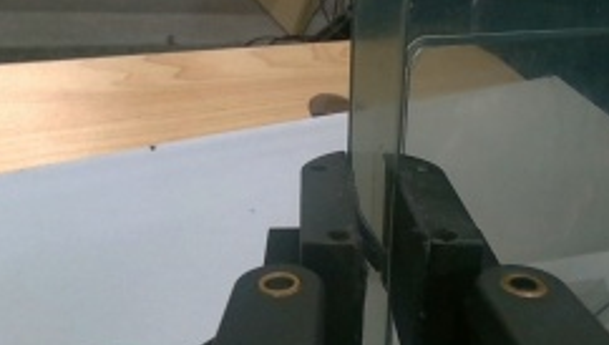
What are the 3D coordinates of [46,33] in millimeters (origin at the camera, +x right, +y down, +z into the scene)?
(-674, -361, 1447)

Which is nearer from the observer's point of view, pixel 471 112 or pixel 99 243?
pixel 471 112

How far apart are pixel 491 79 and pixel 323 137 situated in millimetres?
172

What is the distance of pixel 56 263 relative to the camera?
197mm

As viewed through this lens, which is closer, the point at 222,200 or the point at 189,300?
the point at 189,300

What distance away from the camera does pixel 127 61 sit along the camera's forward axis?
340 millimetres

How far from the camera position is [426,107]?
0.126 metres

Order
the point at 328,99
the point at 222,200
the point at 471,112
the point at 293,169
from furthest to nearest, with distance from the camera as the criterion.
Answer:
1. the point at 328,99
2. the point at 293,169
3. the point at 222,200
4. the point at 471,112

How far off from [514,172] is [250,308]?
0.402 ft

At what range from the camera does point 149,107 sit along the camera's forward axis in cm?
31.6

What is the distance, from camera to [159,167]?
0.250 m

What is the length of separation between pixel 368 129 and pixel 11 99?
0.801 feet

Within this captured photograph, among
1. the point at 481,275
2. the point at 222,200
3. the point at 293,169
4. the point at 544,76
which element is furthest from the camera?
the point at 293,169

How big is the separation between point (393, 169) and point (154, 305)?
0.429 feet

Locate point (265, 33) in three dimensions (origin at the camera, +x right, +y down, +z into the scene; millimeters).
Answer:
(-127, -452, 1810)

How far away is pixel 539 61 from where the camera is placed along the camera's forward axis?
15.8 cm

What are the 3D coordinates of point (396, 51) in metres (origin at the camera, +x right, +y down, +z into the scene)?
(0.016, -0.021, 0.097)

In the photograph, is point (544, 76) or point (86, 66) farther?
point (86, 66)

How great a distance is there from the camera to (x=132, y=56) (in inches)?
13.55

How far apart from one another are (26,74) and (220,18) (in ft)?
5.101

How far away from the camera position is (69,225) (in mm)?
211

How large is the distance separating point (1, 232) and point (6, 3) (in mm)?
1531

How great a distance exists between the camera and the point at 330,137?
12.34 inches
